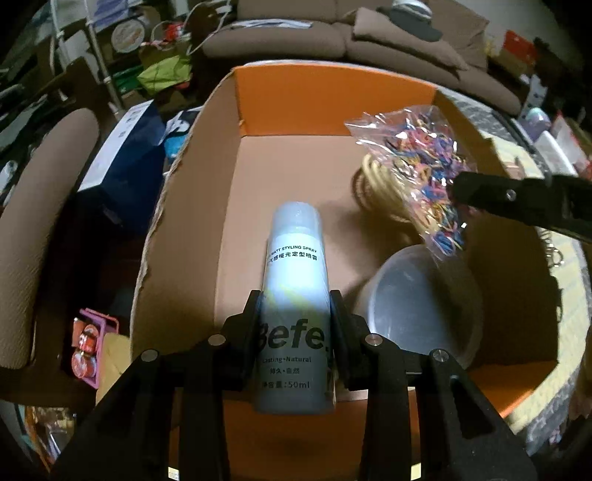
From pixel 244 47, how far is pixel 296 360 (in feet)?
3.34

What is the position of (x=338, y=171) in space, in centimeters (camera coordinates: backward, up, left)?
(-23.0, 7.1, -4.6)

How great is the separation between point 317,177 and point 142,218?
2.058 feet

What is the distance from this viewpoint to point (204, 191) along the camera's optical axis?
0.492 ft

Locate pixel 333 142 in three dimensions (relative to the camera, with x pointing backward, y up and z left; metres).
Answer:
(-0.252, 0.115, -0.046)

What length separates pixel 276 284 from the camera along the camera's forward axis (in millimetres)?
107

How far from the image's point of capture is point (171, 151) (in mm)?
619

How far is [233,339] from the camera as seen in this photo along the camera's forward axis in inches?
3.20

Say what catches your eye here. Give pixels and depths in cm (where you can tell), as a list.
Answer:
- clear round tub (418,307)
- open cardboard box (237,185): 21.8 cm
- white styling spray bottle (294,281): 10.5 cm
- sofa (333,37)

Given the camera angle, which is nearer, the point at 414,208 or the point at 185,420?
the point at 185,420

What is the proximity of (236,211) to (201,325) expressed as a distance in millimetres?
108

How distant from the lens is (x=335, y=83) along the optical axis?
0.20 m

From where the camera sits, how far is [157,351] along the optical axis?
6.6 cm

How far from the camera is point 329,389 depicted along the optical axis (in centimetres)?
7.9

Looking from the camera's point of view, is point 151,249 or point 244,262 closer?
point 151,249

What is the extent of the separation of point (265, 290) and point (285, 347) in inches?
1.28

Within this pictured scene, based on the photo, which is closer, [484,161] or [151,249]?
[151,249]

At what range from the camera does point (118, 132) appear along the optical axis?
0.49 metres
